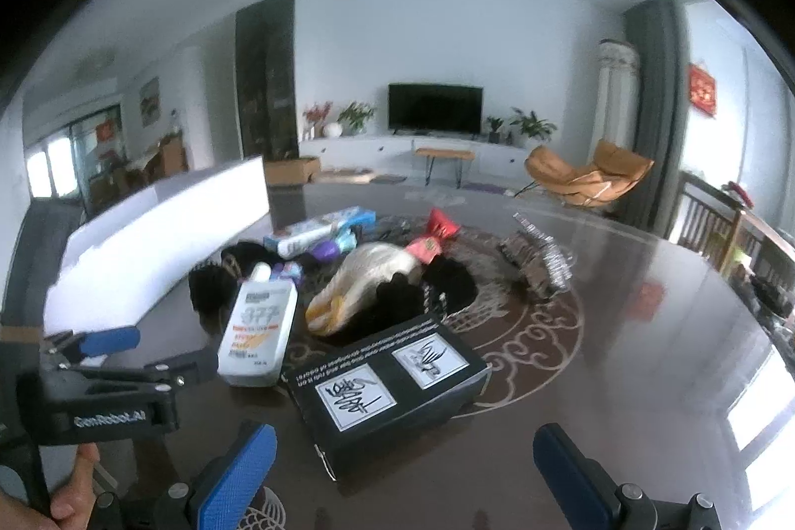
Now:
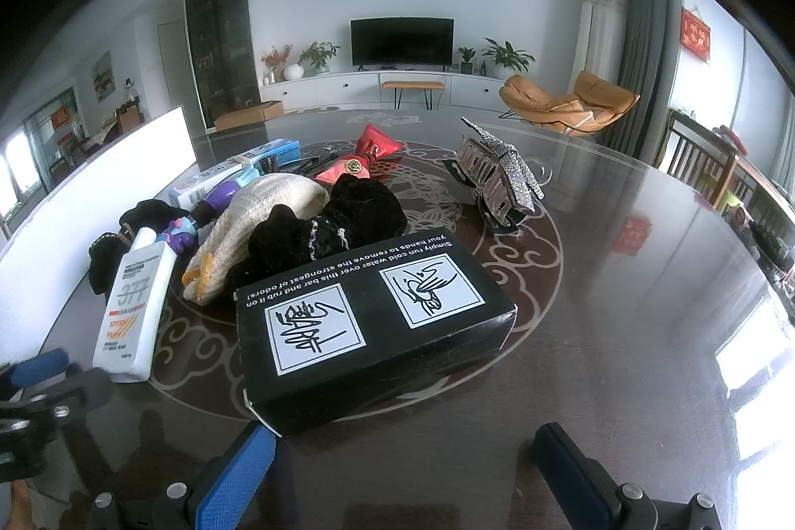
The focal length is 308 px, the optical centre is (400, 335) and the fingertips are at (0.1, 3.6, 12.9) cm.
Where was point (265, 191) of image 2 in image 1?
[380, 258]
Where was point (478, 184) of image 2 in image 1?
[523, 266]
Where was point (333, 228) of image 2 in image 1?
[436, 293]
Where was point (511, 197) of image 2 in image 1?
[548, 277]
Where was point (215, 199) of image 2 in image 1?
[319, 254]
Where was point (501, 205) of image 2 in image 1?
[540, 283]
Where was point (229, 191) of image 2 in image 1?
[329, 249]
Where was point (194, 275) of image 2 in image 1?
[324, 311]
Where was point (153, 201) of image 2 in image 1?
[254, 244]
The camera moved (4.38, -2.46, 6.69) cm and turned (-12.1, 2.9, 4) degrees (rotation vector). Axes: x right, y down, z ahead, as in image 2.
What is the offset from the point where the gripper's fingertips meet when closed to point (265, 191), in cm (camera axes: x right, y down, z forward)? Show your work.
Same point in image 1: (380, 258)
Lens distortion: too large to triangulate
Estimated depth ≈ 15.1 cm
Right of the camera ≈ -7.8 cm
Down from the camera ≈ -8.3 cm
Offset = (right, down, depth) - fingertips = (-7.8, -8.3, 15.1) - (0.1, 3.6, 12.9) = (-7.9, -11.9, 2.2) cm
Between the fingers? no
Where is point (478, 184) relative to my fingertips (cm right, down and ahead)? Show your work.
Same point in image 1: (523, 266)
Lens distortion: too large to triangulate
Estimated depth ≈ 19.8 cm
Right of the camera ≈ 5.6 cm
Down from the camera ≈ -10.9 cm
Offset = (right, down, depth) - fingertips = (5.6, -10.9, 19.8) - (0.1, 3.6, 12.9) = (5.5, -14.5, 6.9) cm
Between the fingers? no
